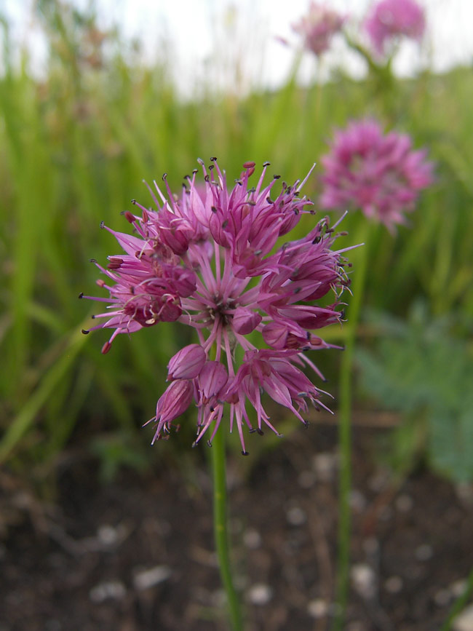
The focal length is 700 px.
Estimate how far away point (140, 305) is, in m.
0.128
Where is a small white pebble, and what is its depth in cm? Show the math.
Location: (150, 577)
Opposite edges: (133, 584), (170, 570)
Size in pixels = sqrt((170 - 133)^2 + (584 - 570)^2) = 40 px
Physical size ≈ 1.2 cm
Distance = focal length * physical size / size in pixels = 700 * 1.2 / 40 = 21.0 cm
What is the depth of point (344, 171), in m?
0.216
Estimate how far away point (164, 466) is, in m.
0.254
